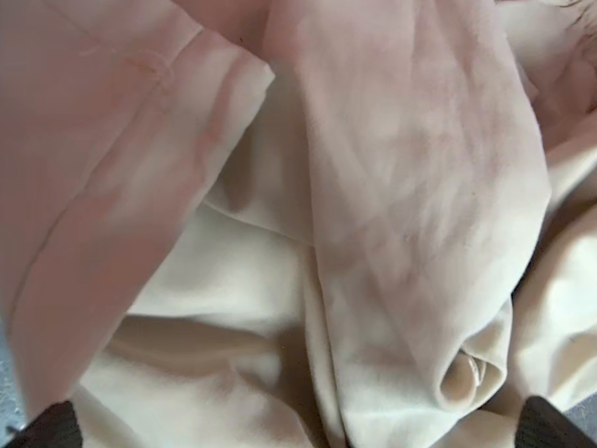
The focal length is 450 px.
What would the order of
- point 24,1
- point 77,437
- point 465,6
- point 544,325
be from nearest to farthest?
point 77,437 → point 24,1 → point 465,6 → point 544,325

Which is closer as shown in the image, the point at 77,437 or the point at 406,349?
the point at 77,437

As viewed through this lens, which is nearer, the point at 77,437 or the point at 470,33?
the point at 77,437

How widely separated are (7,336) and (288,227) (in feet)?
0.277

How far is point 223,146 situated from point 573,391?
0.197m

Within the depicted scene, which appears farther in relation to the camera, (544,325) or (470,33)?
(544,325)

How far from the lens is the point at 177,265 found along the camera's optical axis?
0.519 feet

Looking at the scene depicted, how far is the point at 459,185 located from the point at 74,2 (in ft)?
0.414

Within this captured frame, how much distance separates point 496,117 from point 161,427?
14.2 centimetres

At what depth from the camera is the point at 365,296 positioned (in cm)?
13.9

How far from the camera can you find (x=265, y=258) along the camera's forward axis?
6.52 inches

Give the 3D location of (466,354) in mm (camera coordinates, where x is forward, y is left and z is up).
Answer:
(144, -52, -37)

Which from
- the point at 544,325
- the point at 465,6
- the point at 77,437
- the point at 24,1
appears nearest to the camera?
the point at 77,437

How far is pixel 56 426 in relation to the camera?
9.2 centimetres

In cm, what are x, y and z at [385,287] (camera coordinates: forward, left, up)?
(13.7, -2.6, -1.7)

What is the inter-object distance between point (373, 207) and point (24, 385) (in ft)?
0.337

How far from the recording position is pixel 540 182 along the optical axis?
0.466 ft

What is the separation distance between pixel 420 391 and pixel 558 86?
0.192 meters

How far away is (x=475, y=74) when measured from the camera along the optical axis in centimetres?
14.3

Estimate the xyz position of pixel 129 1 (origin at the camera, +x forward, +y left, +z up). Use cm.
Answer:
(12.5, 5.0, 6.1)

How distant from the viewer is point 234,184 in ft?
0.506

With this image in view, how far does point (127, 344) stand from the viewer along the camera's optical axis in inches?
6.02

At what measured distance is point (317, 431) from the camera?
6.80 inches
